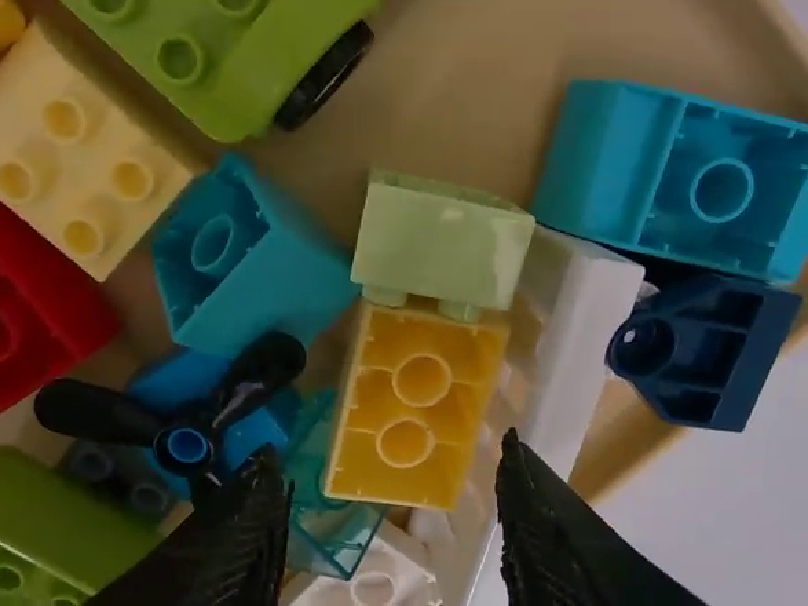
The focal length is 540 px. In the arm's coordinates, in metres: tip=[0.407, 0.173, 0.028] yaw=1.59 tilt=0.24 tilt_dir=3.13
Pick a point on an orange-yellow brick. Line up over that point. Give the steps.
Orange-yellow brick: pixel (405, 449)
Going straight down, the gripper lands at: (381, 425)
Offset right in the picture ≈ 0.005 m
Offset up in the picture ≈ -0.006 m
Picture right, in the arm's axes = (cos(yaw), sin(yaw)) = (cos(1.59), sin(1.59)) = (-0.019, 1.000)
Picture up, in the arm's axes = (-sin(yaw), cos(yaw)) = (-1.000, -0.019)
Move = offset right · picture right + offset up · picture up = 0.005 · (-0.019, 1.000) + (-0.006) · (-1.000, -0.019) = (0.006, 0.005) m
Target = tip + move = (0.407, 0.173) + (0.006, 0.005) = (0.413, 0.178) m
Length of the move = √(0.006² + 0.005²) = 0.008 m
Lined up before moving (within 0.02 m)? 0.008 < 0.02, so yes
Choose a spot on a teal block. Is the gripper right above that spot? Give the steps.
Teal block: pixel (244, 255)
Going straight down, the gripper lands at: (381, 425)
Offset right in the picture ≈ -0.027 m
Offset up in the picture ≈ 0.037 m
Picture right, in the arm's axes = (cos(yaw), sin(yaw)) = (cos(1.59), sin(1.59)) = (-0.019, 1.000)
Picture up, in the arm's axes = (-sin(yaw), cos(yaw)) = (-1.000, -0.019)
Move = offset right · picture right + offset up · picture up = -0.027 · (-0.019, 1.000) + 0.037 · (-1.000, -0.019) = (-0.036, -0.028) m
Target = tip + move = (0.407, 0.173) + (-0.036, -0.028) = (0.371, 0.145) m
Length of the move = √((-0.036)² + (-0.028)²) = 0.046 m
Lined up (within 0.02 m)? 0.046 ≥ 0.02, so no
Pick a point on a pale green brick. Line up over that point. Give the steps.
Pale green brick: pixel (443, 241)
Going straight down, the gripper lands at: (381, 425)
Offset right in the picture ≈ 0.012 m
Offset up in the picture ≈ 0.040 m
Picture right, in the arm's axes = (cos(yaw), sin(yaw)) = (cos(1.59), sin(1.59)) = (-0.019, 1.000)
Picture up, in the arm's axes = (-sin(yaw), cos(yaw)) = (-1.000, -0.019)
Move = offset right · picture right + offset up · picture up = 0.012 · (-0.019, 1.000) + 0.040 · (-1.000, -0.019) = (-0.040, 0.011) m
Target = tip + move = (0.407, 0.173) + (-0.040, 0.011) = (0.367, 0.184) m
Length of the move = √((-0.040)² + 0.011²) = 0.041 m
Lined up before moving (within 0.02 m)? 0.041 ≥ 0.02, so no
